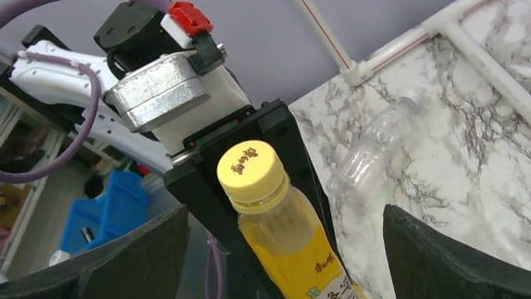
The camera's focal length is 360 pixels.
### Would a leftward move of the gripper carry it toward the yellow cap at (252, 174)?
Yes

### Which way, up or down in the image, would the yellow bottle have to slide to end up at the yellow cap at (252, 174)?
up

